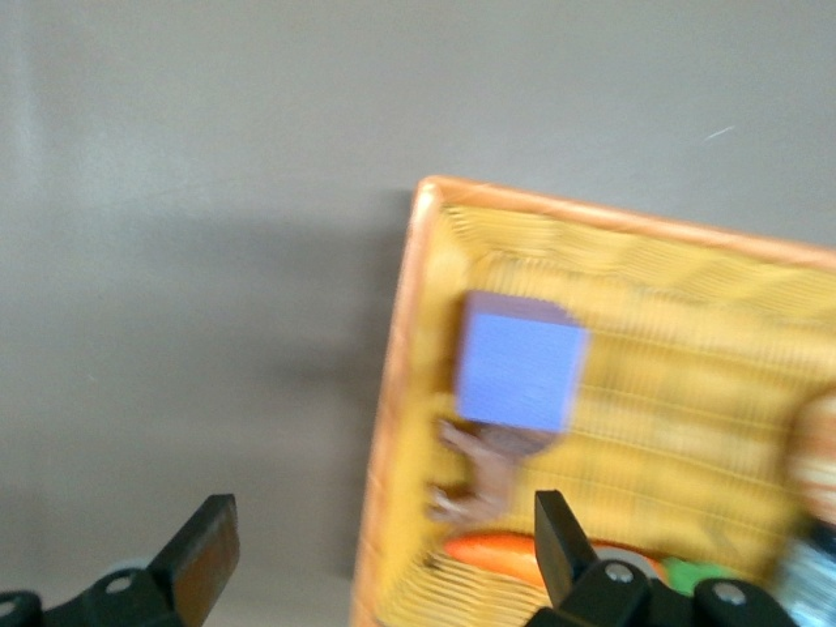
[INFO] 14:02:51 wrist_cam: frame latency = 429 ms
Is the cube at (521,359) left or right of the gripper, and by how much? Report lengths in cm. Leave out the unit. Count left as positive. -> -6.5
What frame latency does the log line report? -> 429 ms
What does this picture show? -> A slightly blurry view of a yellow woven basket holding several toy-like objects on a grey surface, with black gripper fingers at the bottom.
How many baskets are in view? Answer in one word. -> One
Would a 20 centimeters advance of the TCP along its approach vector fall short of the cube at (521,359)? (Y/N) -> N.
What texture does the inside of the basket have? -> It has a woven, ridged texture.
